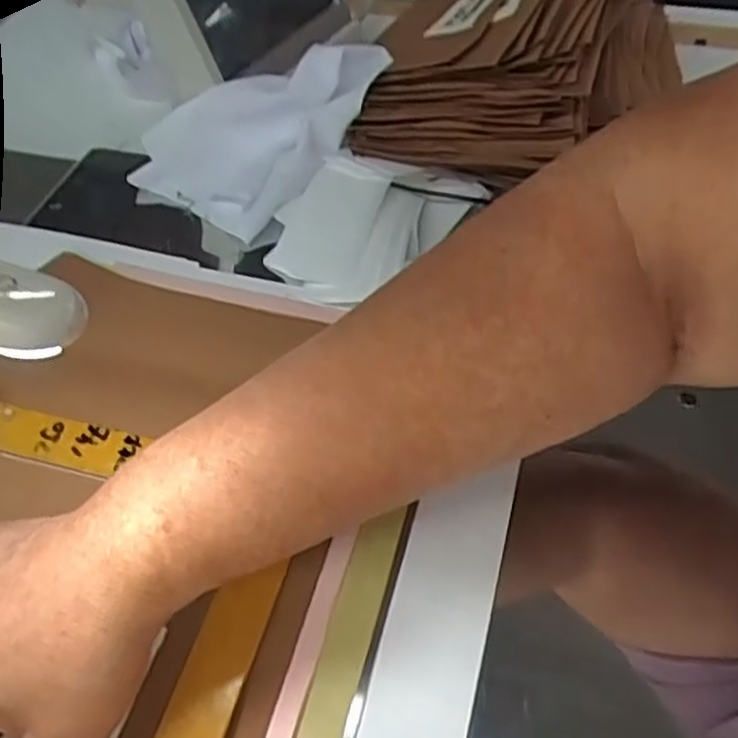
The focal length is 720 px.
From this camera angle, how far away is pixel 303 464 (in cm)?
24.3

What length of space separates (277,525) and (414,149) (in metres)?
0.282

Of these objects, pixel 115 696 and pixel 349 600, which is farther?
pixel 349 600

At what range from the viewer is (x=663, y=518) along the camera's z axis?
40.3cm

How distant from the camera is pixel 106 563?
0.789ft

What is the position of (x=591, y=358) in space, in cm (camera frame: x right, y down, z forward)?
(7.4, -0.3, 23.9)

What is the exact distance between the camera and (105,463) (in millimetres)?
337

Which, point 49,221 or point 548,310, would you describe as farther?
point 49,221

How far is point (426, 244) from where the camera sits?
0.469 meters

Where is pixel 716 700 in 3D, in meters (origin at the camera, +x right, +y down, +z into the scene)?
(0.218, 0.208, 0.454)

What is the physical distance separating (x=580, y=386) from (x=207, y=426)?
0.427 ft

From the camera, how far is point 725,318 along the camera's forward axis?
9.05 inches

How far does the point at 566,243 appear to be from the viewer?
0.230m

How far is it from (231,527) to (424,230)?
27.5 cm

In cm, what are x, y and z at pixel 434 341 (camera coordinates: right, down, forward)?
(2.2, -0.9, 24.0)

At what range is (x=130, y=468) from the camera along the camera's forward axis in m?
0.260

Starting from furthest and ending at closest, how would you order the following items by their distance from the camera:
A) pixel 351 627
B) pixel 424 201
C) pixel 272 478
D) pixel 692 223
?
pixel 424 201 → pixel 351 627 → pixel 272 478 → pixel 692 223

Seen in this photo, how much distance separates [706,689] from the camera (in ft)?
1.485

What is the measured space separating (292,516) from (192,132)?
30.5cm

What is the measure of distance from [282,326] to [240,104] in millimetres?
161

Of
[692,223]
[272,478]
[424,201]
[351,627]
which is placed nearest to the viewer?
[692,223]

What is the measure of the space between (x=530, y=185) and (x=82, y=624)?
8.26 inches

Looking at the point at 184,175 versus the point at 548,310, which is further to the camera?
the point at 184,175
